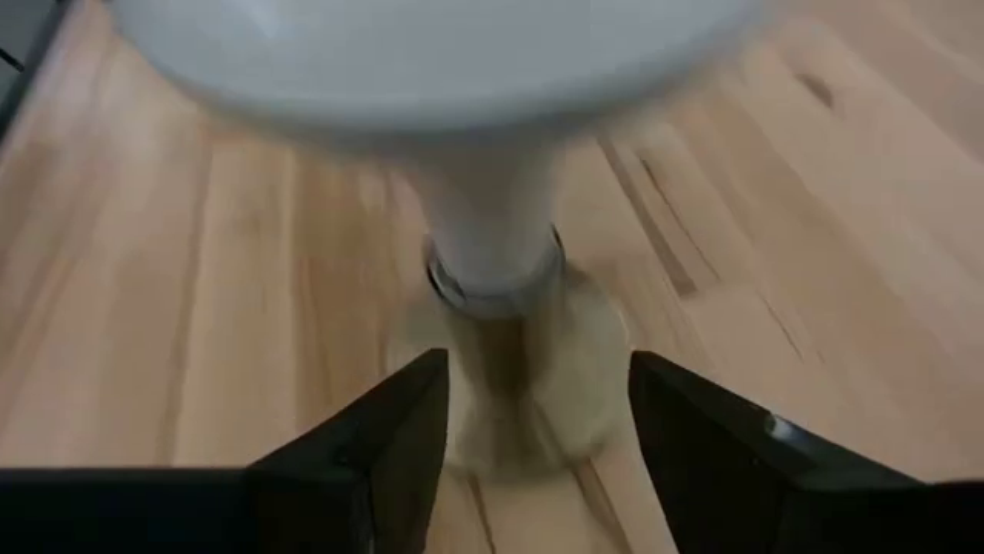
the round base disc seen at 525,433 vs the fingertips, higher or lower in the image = lower
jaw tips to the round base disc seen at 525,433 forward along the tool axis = 6.4 centimeters
